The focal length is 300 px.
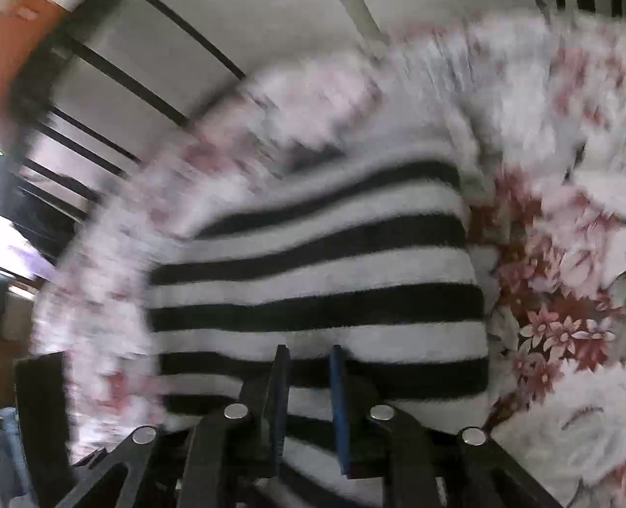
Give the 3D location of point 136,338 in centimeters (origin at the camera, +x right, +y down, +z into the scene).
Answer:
(-18.2, 8.4, 26.2)

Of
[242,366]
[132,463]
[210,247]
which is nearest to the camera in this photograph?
[132,463]

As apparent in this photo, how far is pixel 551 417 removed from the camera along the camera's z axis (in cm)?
9.5

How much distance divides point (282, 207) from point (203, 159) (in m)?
0.146

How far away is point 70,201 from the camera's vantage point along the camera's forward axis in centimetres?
86.9

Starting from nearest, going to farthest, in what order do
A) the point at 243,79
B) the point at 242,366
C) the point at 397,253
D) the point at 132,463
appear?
the point at 132,463
the point at 397,253
the point at 242,366
the point at 243,79

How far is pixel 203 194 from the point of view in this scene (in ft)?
0.886

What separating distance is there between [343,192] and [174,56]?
687 mm

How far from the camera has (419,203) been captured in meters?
0.135

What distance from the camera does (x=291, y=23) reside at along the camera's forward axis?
500 mm

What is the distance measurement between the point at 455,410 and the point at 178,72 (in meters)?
0.822

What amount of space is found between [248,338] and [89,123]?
967 millimetres

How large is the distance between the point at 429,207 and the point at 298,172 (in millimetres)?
94

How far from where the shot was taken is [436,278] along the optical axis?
0.119 metres

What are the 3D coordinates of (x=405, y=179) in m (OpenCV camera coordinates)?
(0.047, -0.038, 0.145)

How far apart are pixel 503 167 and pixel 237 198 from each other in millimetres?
203

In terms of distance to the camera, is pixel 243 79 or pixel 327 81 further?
pixel 243 79

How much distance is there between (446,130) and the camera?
146 mm

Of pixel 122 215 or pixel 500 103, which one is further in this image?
pixel 122 215

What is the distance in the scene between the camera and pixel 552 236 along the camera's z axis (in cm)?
12.4

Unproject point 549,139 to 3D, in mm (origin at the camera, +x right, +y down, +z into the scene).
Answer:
(123, -63, 113)

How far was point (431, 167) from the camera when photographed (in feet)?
0.468

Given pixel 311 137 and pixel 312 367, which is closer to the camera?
pixel 312 367
